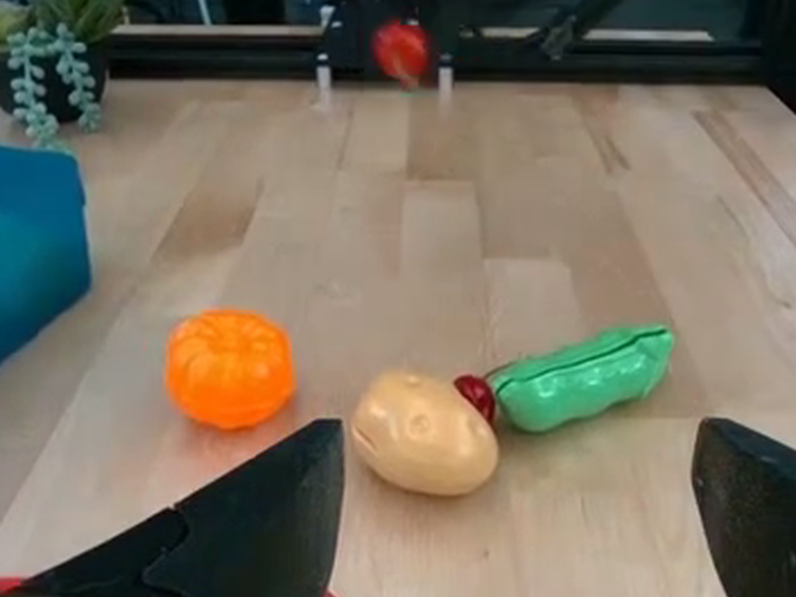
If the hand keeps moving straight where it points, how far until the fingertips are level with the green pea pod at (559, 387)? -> 0.169 m
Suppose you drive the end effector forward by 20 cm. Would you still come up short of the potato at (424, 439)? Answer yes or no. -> No
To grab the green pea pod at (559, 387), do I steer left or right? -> Right
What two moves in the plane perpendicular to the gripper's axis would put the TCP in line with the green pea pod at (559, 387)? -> 0.035 m right, then 0.065 m down
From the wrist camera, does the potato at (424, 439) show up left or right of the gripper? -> Left
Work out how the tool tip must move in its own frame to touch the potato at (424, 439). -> 0.018 m left, then 0.070 m down, then 0.136 m forward
